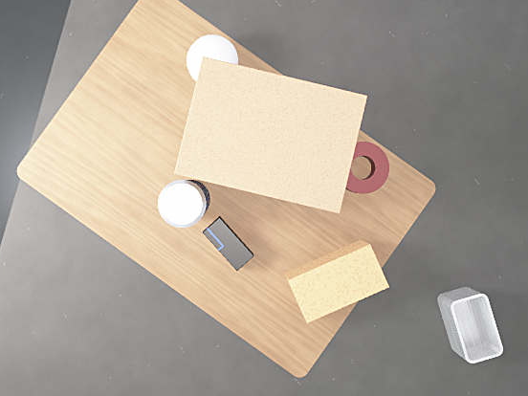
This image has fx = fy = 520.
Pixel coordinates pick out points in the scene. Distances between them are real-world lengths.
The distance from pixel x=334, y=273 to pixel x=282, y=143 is 0.262 m.
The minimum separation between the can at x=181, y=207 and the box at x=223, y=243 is 0.016 m.
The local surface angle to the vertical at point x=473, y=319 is 89°.
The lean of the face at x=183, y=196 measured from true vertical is 90°.
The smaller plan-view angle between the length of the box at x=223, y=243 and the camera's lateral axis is 48°.
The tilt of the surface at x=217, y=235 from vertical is 90°.
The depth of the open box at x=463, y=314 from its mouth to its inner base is 0.039 m.
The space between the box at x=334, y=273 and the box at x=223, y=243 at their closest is 0.050 m.
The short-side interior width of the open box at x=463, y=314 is 0.042 m.
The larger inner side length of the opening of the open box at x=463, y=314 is 0.075 m.
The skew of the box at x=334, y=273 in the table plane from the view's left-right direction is 24°.
